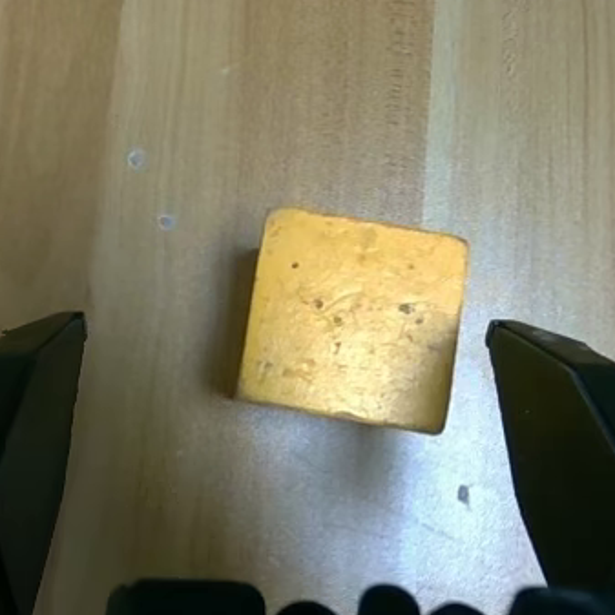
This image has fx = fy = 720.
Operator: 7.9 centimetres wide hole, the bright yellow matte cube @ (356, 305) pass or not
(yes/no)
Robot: yes
